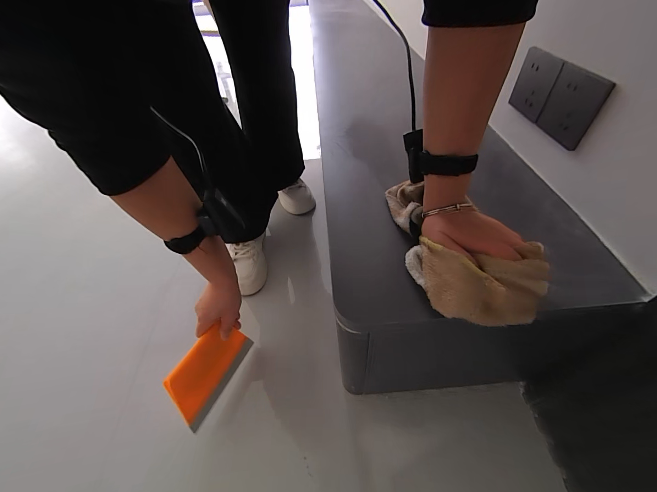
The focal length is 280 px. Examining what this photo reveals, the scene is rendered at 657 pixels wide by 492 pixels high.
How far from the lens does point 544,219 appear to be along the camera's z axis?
38.4 centimetres

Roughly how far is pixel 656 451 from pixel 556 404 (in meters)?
0.13

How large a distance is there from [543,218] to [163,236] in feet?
1.70

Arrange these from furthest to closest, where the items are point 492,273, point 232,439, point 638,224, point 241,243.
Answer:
point 241,243
point 232,439
point 638,224
point 492,273

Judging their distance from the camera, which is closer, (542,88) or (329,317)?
(542,88)

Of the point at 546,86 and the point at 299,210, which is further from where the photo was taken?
the point at 299,210

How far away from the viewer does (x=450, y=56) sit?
270mm

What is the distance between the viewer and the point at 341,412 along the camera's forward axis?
19.52 inches

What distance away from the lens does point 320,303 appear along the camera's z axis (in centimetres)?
62.3

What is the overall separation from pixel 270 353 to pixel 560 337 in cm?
53.6

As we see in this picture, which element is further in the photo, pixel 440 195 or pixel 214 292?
pixel 214 292

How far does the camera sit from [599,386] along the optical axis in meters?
0.39

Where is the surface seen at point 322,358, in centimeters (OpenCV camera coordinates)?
(-1.2, 22.7, 56.0)

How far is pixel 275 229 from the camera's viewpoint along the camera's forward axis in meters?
0.79

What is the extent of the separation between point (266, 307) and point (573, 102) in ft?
2.14

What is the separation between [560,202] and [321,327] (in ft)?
1.53

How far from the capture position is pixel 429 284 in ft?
0.99

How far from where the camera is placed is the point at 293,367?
0.58m

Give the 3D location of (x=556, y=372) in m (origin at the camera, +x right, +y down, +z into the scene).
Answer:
(0.376, 0.210, 0.459)

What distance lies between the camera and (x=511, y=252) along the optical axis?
28.5cm

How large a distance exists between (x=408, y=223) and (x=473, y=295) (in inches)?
4.96

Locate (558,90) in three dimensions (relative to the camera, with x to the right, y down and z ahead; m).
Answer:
(0.327, -0.222, 0.395)

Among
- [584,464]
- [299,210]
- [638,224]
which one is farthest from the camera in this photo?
[299,210]
